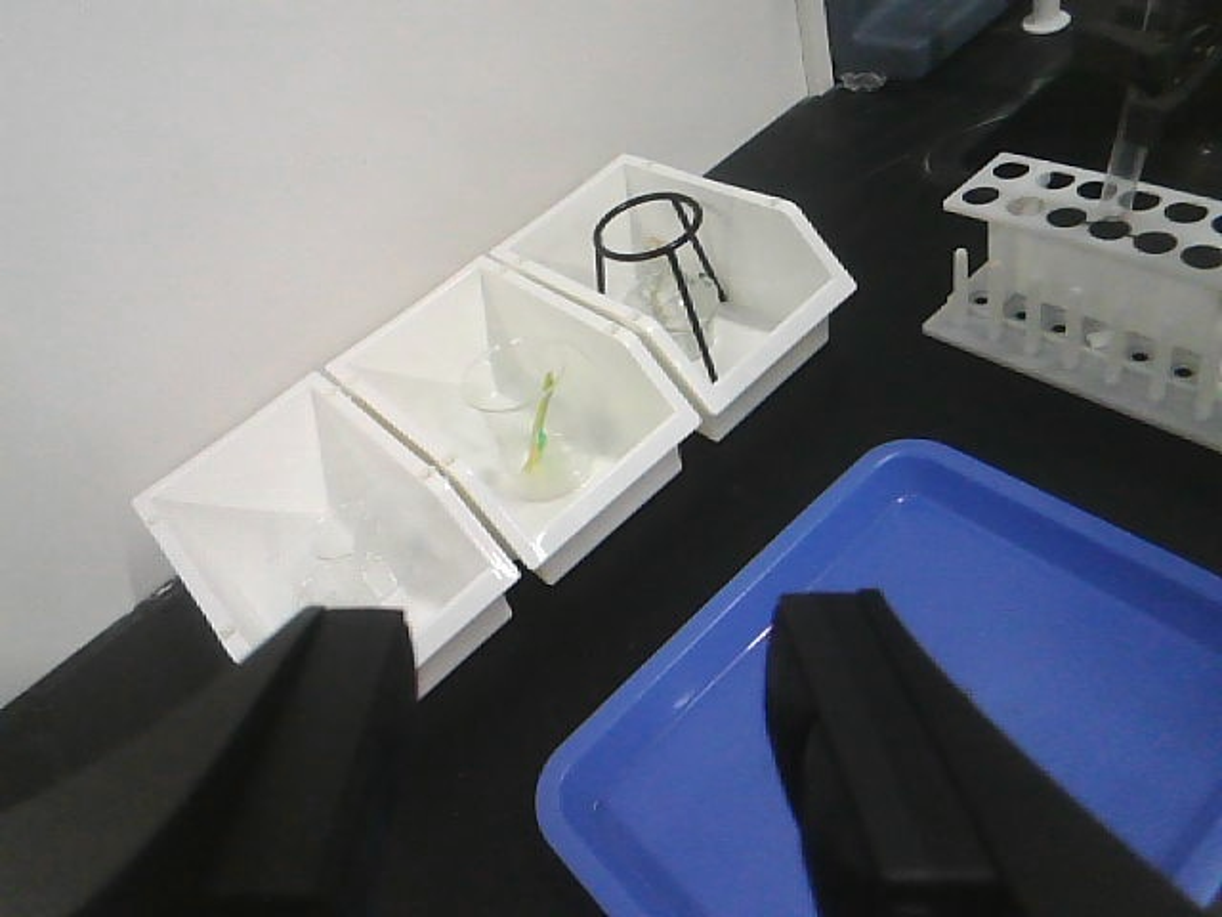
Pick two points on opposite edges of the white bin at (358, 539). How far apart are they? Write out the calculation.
Physical size ≈ 15.4 cm
Opposite edges: (220, 637), (443, 480)
Size in the image = √((443 - 220)² + (637 - 480)²) = 273 px
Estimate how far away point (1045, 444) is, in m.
0.611
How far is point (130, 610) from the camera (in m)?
0.746
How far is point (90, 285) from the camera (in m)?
0.639
